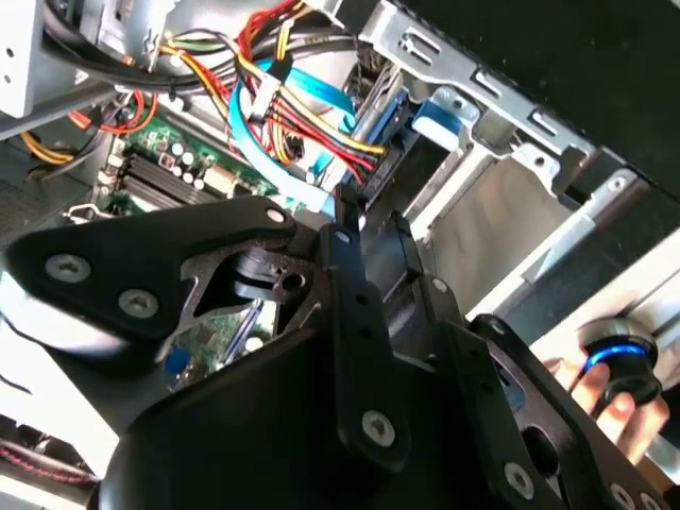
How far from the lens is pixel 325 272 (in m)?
0.10

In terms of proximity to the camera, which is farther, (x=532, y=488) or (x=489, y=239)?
(x=489, y=239)

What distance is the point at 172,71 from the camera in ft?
0.83

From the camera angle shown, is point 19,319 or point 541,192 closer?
point 19,319

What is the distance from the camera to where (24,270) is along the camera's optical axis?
2.59 inches

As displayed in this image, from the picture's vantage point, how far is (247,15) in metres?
0.27

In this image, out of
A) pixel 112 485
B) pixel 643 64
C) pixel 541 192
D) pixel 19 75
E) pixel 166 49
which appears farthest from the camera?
pixel 166 49

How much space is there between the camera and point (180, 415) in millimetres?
61

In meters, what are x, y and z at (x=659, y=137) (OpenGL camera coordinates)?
(0.094, 0.034, -0.122)

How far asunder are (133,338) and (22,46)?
136 millimetres

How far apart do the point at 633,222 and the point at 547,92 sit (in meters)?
0.06

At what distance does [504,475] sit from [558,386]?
0.166 feet

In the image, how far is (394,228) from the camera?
0.15 m

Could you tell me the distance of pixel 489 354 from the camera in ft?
0.32

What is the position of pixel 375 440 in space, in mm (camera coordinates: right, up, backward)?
(6, -29, -64)

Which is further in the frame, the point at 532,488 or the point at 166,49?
the point at 166,49

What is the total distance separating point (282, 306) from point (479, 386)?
5.7 centimetres

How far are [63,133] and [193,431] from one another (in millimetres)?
349

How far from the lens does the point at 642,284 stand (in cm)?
34.7

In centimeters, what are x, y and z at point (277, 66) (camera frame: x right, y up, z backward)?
(-2.0, 6.1, -13.8)

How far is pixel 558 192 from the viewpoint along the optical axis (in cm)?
14.3

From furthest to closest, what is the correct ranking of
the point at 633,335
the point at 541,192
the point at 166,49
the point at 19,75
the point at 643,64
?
the point at 633,335
the point at 166,49
the point at 541,192
the point at 19,75
the point at 643,64

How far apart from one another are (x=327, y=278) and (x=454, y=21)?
0.08 meters
